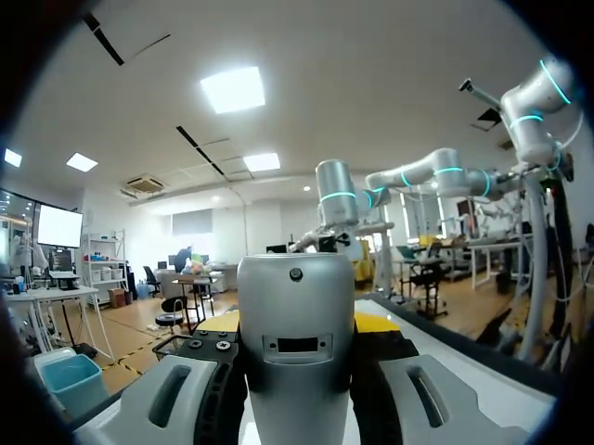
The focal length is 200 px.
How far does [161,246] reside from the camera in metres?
4.84

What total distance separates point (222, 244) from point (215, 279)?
295.0 centimetres

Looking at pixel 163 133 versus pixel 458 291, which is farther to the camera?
pixel 458 291

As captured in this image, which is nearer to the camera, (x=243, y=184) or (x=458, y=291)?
(x=458, y=291)

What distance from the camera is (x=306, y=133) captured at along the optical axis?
262.9 cm

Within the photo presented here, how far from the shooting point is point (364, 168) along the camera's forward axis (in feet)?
13.06

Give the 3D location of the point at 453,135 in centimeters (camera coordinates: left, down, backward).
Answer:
(-269.0, -165.7, -240.7)

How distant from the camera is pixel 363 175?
415.2 centimetres

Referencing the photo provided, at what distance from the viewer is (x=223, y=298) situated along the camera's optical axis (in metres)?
4.32

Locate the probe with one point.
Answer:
(297, 344)

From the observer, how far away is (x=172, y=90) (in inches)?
50.30

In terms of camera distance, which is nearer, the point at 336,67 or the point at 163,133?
the point at 336,67

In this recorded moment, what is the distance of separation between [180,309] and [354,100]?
9.481ft

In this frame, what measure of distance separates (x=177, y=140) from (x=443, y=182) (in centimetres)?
295.3

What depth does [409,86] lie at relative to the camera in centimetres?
153.6

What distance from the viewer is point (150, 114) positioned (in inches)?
57.73

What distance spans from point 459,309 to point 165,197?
5.98m

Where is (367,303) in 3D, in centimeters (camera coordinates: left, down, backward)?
(-26.0, 29.6, -71.0)
